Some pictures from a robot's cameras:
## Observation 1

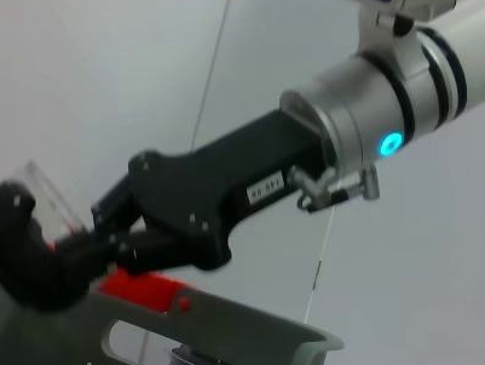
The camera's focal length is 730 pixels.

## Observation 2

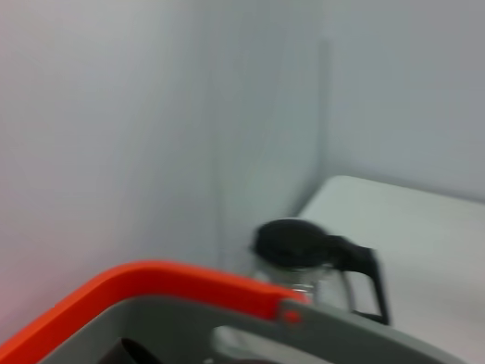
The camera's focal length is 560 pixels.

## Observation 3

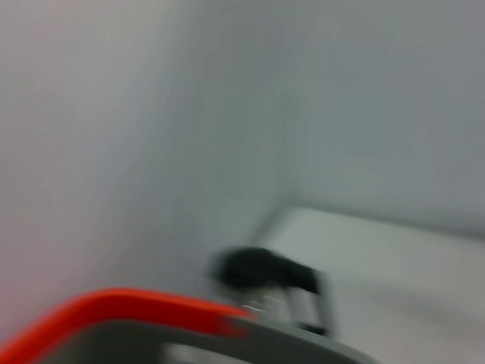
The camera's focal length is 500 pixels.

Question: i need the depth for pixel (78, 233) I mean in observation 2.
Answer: Approximately 38.5 cm.

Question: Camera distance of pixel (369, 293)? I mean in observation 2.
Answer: Looks like 63.8 cm.

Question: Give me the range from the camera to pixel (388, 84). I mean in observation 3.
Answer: 77.0 cm or so.

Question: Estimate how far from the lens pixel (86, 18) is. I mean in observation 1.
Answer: Approximately 55.9 cm.

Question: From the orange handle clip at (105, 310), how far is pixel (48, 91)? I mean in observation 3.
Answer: 16.7 cm or so.

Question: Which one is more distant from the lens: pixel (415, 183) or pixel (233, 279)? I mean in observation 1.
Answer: Pixel (415, 183).

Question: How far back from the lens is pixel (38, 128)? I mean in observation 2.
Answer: Looks like 33.5 cm.

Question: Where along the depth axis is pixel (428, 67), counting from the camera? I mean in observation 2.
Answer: Depth: 77.7 cm.

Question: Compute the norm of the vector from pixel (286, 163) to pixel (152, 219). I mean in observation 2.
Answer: Just about 31.9 cm.

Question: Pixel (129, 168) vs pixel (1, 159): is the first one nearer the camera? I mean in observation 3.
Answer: no

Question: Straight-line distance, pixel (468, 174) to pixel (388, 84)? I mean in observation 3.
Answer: Roughly 18.0 cm in a straight line.

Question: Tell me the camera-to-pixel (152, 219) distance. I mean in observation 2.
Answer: Looks like 46.4 cm.

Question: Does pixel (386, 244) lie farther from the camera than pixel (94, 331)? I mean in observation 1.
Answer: yes

